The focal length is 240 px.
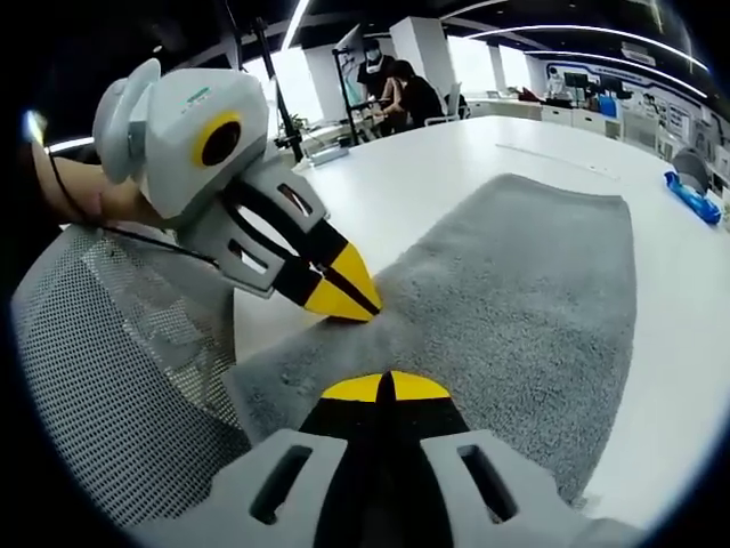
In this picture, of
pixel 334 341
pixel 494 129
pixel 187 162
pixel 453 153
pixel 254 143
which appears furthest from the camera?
pixel 494 129

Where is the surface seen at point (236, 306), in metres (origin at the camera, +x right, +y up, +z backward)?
(-0.147, -0.042, -0.216)

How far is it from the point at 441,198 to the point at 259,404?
0.288 metres

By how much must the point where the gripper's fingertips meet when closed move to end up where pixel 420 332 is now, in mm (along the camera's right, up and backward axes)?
(14, 15, -12)

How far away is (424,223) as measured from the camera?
250mm

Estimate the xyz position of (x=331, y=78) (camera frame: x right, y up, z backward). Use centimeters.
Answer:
(-91.3, 362.7, -355.7)

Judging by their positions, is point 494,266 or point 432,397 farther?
point 494,266

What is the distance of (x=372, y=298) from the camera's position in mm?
155

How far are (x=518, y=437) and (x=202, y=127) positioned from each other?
18.7 cm

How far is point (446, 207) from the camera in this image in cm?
26.9

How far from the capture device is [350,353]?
0.139 metres

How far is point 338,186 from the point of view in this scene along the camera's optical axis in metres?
0.428

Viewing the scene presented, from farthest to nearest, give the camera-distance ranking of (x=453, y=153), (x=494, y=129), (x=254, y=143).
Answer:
(x=494, y=129)
(x=453, y=153)
(x=254, y=143)

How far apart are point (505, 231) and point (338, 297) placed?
15.5 cm

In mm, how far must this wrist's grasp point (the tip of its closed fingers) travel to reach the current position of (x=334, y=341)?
45

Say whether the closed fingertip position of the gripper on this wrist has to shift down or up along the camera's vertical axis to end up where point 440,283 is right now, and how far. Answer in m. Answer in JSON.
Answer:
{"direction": "up", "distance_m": 0.043}

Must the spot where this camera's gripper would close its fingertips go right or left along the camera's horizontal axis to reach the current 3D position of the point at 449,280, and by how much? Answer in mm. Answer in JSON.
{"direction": "right", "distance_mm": 39}

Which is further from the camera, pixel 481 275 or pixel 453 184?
pixel 453 184

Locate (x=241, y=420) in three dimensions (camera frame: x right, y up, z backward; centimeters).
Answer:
(-8.9, -10.1, -11.4)

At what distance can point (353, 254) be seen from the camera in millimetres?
148

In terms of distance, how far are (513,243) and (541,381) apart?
0.118 metres

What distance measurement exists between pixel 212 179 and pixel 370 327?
0.124m

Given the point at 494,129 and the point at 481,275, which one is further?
the point at 494,129

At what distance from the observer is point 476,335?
0.128 meters

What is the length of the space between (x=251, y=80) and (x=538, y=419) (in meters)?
0.201

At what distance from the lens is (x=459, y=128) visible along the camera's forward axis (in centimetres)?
70.9

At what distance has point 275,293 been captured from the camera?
0.216m
